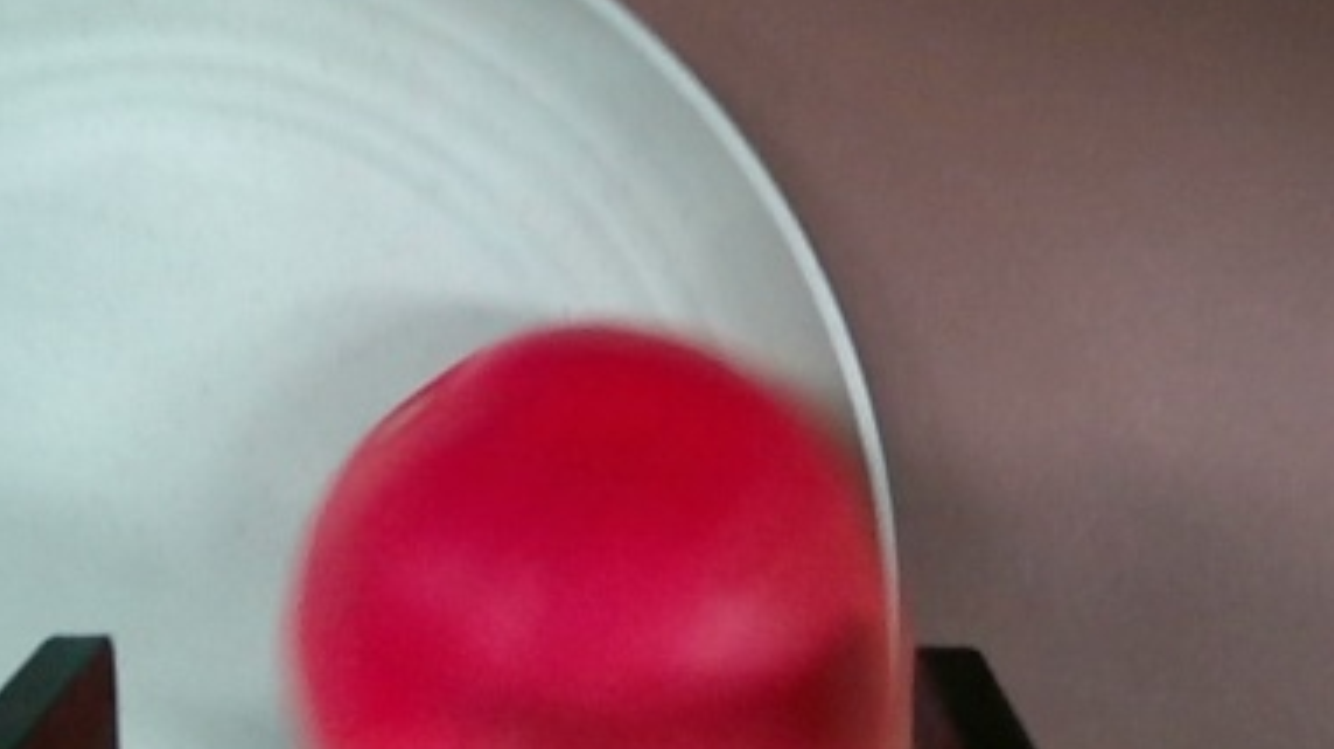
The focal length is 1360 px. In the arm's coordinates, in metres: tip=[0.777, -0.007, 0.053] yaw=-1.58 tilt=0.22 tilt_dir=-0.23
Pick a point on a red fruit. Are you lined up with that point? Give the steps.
Red fruit: at (600, 698)
Going straight down, the gripper lands at: (525, 676)
Offset right in the picture ≈ 0.009 m
Offset up in the picture ≈ 0.001 m
Picture right, in the arm's axes = (cos(yaw), sin(yaw)) = (cos(-1.58), sin(-1.58)) = (-0.009, -1.000)
Picture up, in the arm's axes = (-sin(yaw), cos(yaw)) = (1.000, -0.009)
Move = offset right · picture right + offset up · picture up = 0.009 · (-0.009, -1.000) + 0.001 · (1.000, -0.009) = (0.001, -0.009) m
Goal = tip + move = (0.777, -0.007) + (0.001, -0.009) = (0.778, -0.016) m
Length of the move = √(0.001² + (-0.009)²) = 0.009 m
Lined up (within 0.02 m)? 0.009 < 0.02, so yes
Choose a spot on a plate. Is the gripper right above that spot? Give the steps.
Plate: at (12, 250)
Going straight down, the gripper lands at: (525, 676)
Offset right in the picture ≈ -0.081 m
Offset up in the picture ≈ 0.055 m
Picture right, in the arm's axes = (cos(yaw), sin(yaw)) = (cos(-1.58), sin(-1.58)) = (-0.009, -1.000)
Picture up, in the arm's axes = (-sin(yaw), cos(yaw)) = (1.000, -0.009)
Move = offset right · picture right + offset up · picture up = -0.081 · (-0.009, -1.000) + 0.055 · (1.000, -0.009) = (0.056, 0.081) m
Goal = tip + move = (0.777, -0.007) + (0.056, 0.081) = (0.833, 0.074) m
Length of the move = √(0.056² + 0.081²) = 0.098 m
Lined up (within 0.02 m)? 0.098 ≥ 0.02, so no
